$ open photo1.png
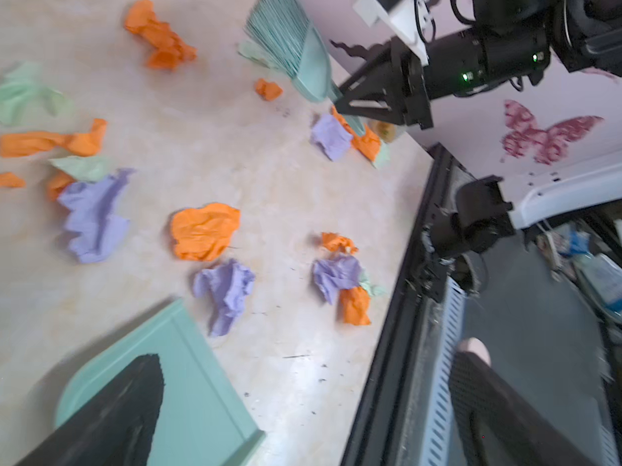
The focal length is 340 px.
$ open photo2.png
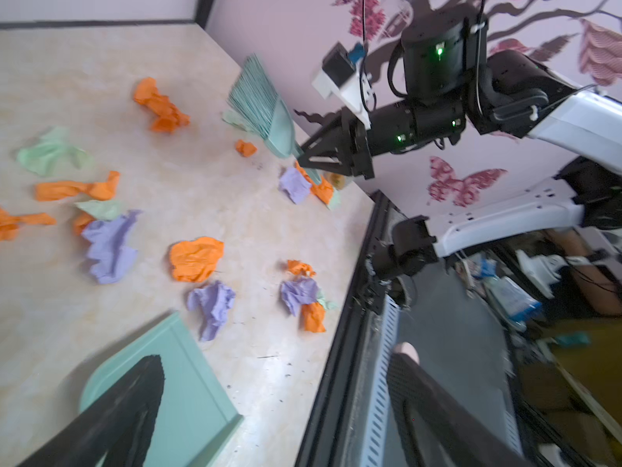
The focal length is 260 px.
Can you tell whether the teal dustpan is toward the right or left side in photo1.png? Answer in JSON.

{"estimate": "left"}

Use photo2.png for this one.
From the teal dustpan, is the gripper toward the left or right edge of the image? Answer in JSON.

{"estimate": "right"}

